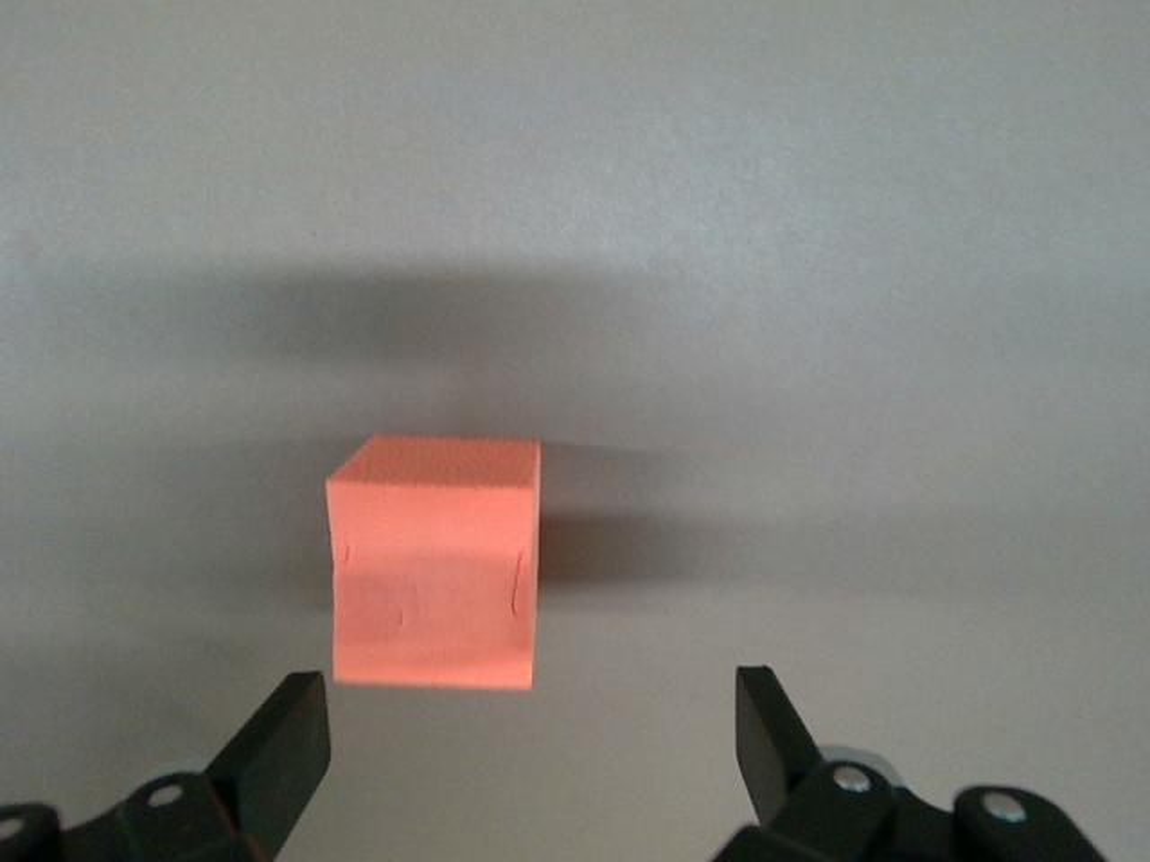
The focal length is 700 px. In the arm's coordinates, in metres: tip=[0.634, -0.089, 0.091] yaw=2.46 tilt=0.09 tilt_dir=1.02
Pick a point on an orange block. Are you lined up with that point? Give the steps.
Orange block: pixel (435, 562)
Going straight down, the gripper lands at: (539, 611)
Offset right in the picture ≈ -0.029 m
Offset up in the picture ≈ 0.017 m
Picture right, in the arm's axes = (cos(yaw), sin(yaw)) = (cos(2.46), sin(2.46)) = (-0.777, 0.630)
Picture up, in the arm's axes = (-sin(yaw), cos(yaw)) = (-0.630, -0.777)
Move = offset right × picture right + offset up × picture up = -0.029 × (-0.777, 0.630) + 0.017 × (-0.630, -0.777) = (0.012, -0.031) m
Goal = tip + move = (0.634, -0.089) + (0.012, -0.031) = (0.646, -0.120) m
Length of the move = √(0.012² + (-0.031)²) = 0.033 m
Lined up (within 0.02 m)? 0.033 ≥ 0.02, so no
